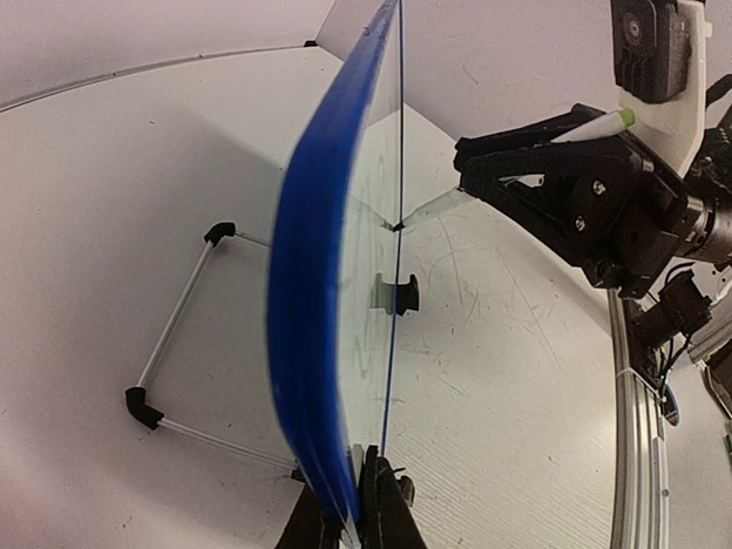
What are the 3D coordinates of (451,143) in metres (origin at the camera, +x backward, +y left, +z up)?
(-0.663, -0.149, 0.228)

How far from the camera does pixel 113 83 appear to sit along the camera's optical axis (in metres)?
0.339

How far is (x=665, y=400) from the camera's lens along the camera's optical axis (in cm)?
47.0

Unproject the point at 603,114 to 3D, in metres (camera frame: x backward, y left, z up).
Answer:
(-0.171, -0.124, 0.082)

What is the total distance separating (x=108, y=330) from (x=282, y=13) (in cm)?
60.8

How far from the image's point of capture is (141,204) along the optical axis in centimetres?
26.8

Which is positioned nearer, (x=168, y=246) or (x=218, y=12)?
(x=168, y=246)

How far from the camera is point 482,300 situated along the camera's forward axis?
15.86 inches

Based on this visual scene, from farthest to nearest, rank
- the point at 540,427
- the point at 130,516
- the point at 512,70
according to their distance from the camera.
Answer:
the point at 512,70 > the point at 540,427 > the point at 130,516

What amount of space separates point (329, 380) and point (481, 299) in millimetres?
376

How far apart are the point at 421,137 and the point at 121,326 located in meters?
0.529

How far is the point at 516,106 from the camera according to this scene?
63.5 cm

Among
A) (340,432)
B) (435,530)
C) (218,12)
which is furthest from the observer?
(218,12)

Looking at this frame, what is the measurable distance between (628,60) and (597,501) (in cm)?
37.3

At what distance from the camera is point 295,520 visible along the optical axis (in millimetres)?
66

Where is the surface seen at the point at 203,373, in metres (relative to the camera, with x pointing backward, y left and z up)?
(-0.219, 0.096, -0.059)

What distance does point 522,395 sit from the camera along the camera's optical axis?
0.343 meters

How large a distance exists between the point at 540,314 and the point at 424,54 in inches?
20.19

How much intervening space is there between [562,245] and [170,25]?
0.518 metres

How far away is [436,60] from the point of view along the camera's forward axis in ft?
2.155

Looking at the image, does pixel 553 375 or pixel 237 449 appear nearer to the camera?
pixel 237 449

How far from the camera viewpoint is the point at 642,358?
501 mm

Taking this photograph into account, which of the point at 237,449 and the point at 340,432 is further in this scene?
the point at 237,449
